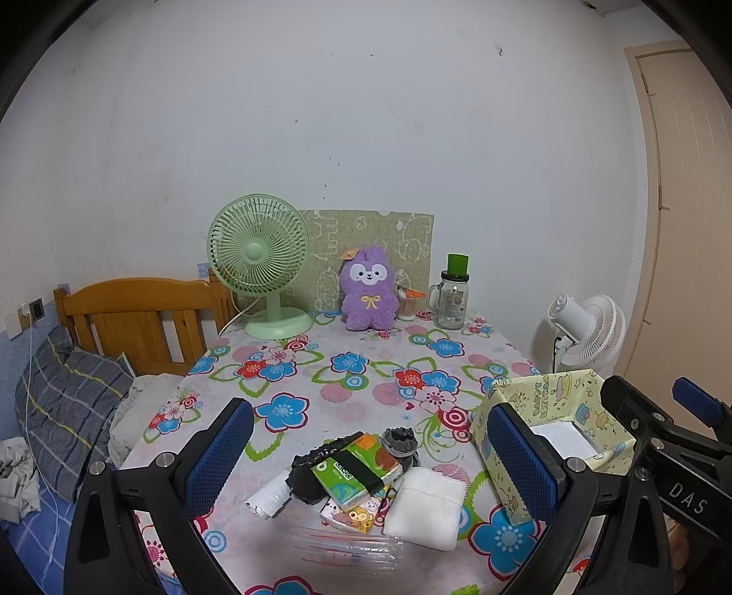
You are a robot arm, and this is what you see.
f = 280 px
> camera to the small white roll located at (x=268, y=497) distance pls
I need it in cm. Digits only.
23.6
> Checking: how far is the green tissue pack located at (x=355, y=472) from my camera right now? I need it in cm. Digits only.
24.1
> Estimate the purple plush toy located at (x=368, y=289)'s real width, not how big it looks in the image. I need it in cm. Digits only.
13.5
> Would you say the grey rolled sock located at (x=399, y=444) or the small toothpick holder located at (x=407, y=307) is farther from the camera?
small toothpick holder
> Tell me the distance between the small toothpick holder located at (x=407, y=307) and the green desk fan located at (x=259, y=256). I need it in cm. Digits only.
40.3
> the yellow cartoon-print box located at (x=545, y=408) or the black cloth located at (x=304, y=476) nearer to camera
black cloth
